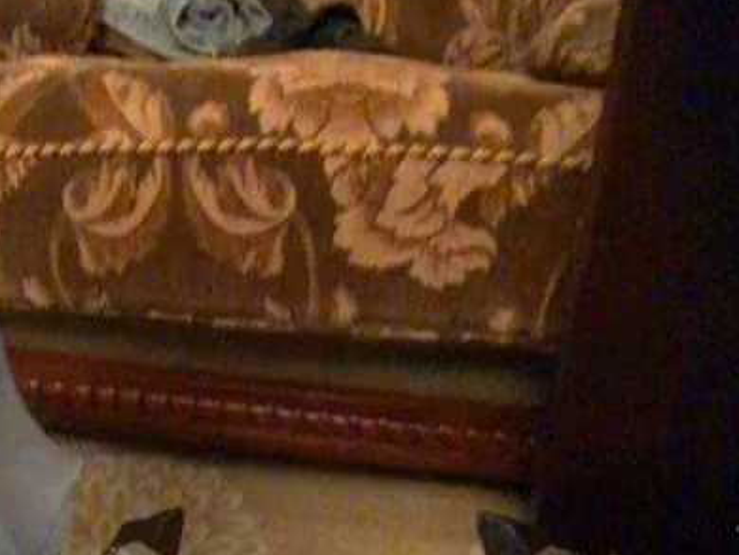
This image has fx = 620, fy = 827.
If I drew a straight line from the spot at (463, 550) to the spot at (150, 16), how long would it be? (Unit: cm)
90.7 centimetres
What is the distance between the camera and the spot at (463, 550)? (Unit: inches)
34.0 inches
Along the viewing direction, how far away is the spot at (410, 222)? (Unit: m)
0.719 metres
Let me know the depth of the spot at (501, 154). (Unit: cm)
72.2 centimetres
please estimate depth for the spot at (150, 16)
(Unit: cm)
115.6 centimetres
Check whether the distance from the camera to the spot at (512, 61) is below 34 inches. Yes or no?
No
